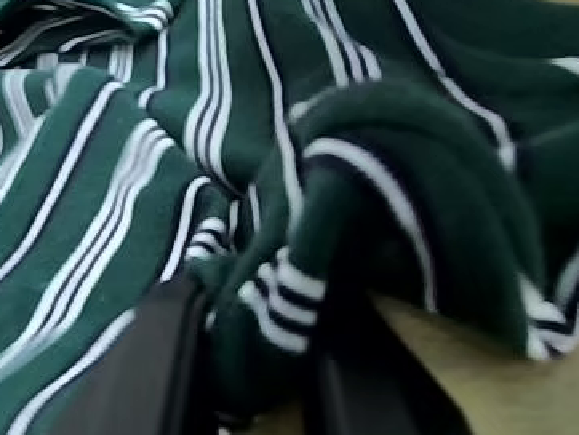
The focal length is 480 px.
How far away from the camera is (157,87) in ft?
0.53

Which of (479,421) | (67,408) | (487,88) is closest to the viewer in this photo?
(67,408)

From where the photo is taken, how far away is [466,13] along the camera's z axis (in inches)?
5.88

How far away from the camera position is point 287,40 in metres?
0.16

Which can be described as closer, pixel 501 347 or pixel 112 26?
pixel 501 347

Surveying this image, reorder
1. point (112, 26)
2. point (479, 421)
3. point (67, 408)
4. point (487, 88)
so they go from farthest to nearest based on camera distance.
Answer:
point (112, 26) → point (487, 88) → point (479, 421) → point (67, 408)

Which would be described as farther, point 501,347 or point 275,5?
point 275,5

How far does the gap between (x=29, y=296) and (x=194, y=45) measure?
0.325 feet

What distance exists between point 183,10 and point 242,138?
76mm

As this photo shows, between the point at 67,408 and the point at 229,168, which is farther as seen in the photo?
the point at 229,168

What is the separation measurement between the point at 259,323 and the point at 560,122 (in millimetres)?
87

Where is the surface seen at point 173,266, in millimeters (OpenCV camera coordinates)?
(-30, 12, 121)

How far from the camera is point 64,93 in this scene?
0.16m

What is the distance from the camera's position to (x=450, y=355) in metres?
0.10

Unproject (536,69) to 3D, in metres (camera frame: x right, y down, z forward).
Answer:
(0.057, -0.034, 0.128)

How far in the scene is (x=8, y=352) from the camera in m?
0.12

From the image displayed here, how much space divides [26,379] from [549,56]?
15.5 cm

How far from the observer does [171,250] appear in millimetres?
124

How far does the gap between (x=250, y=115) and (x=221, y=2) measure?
0.06 meters

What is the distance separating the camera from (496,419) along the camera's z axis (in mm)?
91

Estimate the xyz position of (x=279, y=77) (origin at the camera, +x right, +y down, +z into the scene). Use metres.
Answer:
(-0.004, -0.042, 0.151)

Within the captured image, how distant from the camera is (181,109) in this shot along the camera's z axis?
0.15m

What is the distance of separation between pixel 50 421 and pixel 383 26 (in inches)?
5.60
